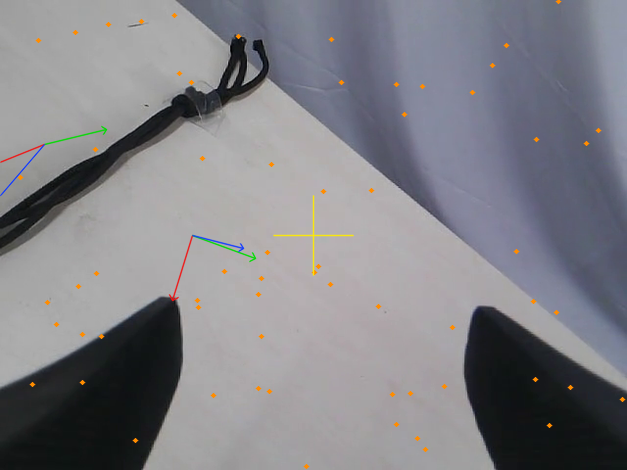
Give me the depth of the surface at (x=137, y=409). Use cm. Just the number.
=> 8.5
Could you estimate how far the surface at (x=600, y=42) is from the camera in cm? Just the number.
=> 67.5
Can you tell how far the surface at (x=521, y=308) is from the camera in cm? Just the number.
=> 55.5
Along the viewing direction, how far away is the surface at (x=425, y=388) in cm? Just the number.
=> 43.8
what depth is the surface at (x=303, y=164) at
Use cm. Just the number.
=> 53.5
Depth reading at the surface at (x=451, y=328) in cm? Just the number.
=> 48.9
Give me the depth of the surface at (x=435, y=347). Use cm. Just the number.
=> 46.9
